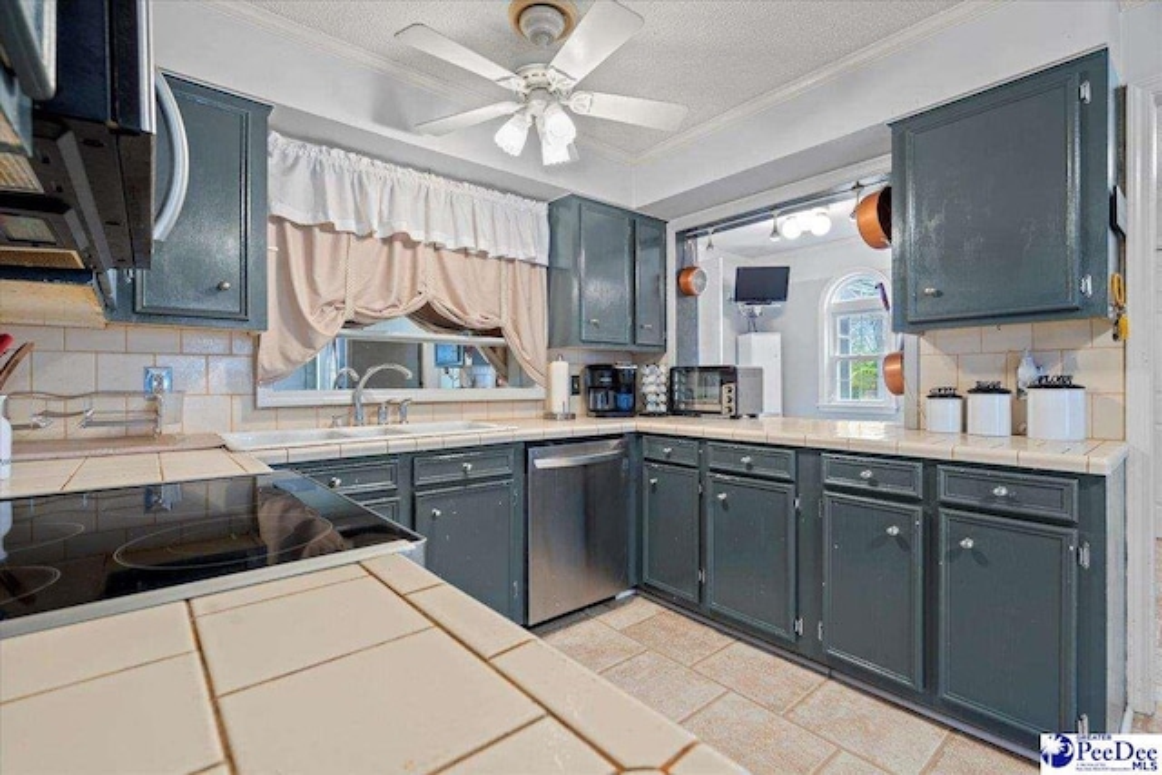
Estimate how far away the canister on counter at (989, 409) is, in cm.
209.0
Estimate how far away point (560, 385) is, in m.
3.155
